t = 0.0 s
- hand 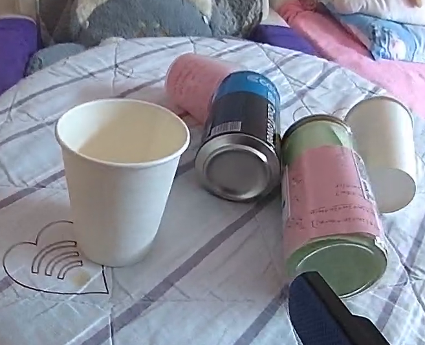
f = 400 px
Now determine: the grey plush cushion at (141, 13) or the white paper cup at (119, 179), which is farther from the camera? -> the grey plush cushion
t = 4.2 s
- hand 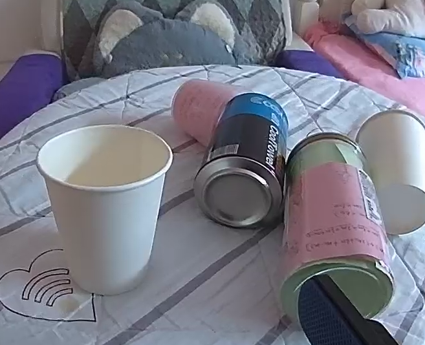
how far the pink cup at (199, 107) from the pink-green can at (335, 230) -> approximately 200 mm
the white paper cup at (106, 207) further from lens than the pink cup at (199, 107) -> no
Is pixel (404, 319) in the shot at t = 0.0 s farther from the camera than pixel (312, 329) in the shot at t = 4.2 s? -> yes
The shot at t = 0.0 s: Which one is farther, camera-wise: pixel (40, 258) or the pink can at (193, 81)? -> the pink can at (193, 81)
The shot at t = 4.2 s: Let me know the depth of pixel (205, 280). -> approximately 255 mm
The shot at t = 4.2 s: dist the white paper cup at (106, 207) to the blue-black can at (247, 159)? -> approximately 115 mm
